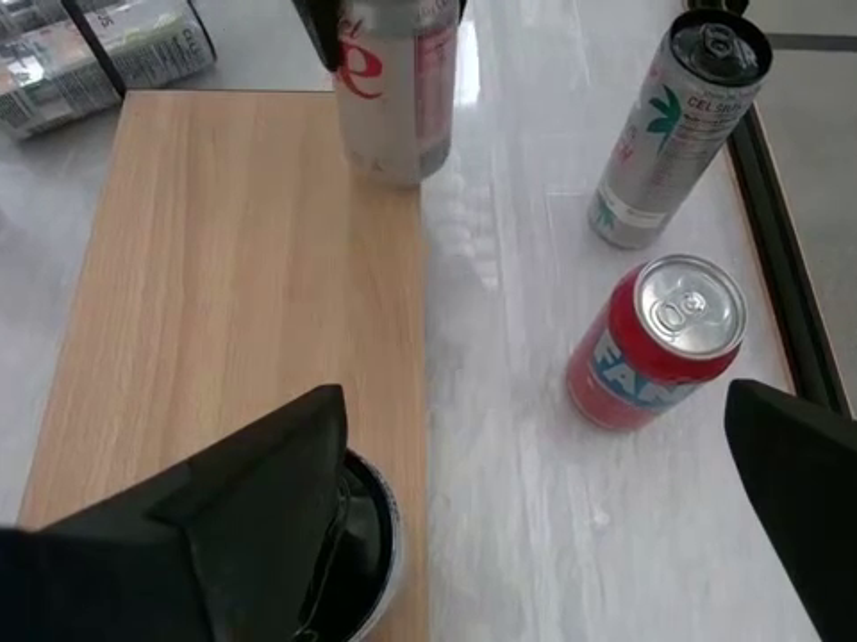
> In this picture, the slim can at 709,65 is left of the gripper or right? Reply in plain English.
The slim can at 709,65? right.
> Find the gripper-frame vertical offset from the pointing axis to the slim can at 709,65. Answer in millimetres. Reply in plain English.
Go 74 mm up.
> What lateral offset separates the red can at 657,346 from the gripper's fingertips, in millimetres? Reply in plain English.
Around 68 mm to the right.
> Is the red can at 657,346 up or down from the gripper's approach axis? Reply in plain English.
Move down.
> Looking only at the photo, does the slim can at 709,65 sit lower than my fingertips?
No.
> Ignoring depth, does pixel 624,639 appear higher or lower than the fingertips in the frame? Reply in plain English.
Pixel 624,639 is lower in the frame.
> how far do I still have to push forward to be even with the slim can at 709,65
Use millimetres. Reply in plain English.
222 mm more.
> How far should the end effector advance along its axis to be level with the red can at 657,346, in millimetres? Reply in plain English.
I'd say 146 mm.
